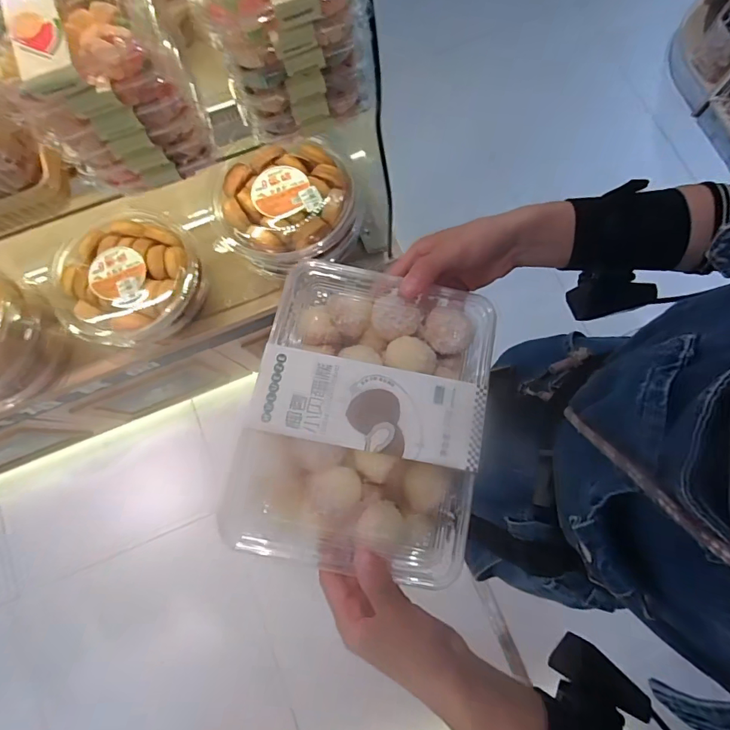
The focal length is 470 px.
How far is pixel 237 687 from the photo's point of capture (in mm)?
1433

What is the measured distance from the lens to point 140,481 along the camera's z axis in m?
1.576

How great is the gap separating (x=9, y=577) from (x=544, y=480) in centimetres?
157.3

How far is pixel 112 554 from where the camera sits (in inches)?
56.42

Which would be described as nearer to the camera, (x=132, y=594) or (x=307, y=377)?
(x=307, y=377)

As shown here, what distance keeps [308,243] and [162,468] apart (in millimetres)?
1159

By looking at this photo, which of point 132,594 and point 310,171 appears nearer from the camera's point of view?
point 310,171

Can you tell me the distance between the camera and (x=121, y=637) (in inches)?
56.71

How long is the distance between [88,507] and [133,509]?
0.122 metres

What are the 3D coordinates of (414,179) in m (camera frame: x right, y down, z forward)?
(0.225, -0.830, 2.021)

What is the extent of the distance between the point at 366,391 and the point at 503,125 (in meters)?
1.930

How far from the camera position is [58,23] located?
37.9cm

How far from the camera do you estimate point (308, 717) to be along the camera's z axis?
4.573ft

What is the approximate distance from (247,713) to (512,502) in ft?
4.414

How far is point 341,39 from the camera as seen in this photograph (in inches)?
17.59

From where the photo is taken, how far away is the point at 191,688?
1429 mm

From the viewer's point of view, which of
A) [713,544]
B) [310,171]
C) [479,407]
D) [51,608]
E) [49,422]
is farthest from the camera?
[51,608]

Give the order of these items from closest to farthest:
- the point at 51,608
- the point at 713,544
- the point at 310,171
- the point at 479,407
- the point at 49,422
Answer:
1. the point at 713,544
2. the point at 479,407
3. the point at 310,171
4. the point at 49,422
5. the point at 51,608

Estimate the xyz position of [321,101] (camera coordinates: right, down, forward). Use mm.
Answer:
(-48, -296, 509)

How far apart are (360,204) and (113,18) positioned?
0.574 meters

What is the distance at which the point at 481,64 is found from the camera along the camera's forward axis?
1.801 meters

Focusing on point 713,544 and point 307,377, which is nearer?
point 713,544

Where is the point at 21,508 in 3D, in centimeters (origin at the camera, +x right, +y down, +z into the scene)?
(-99.4, 41.2, 143.5)
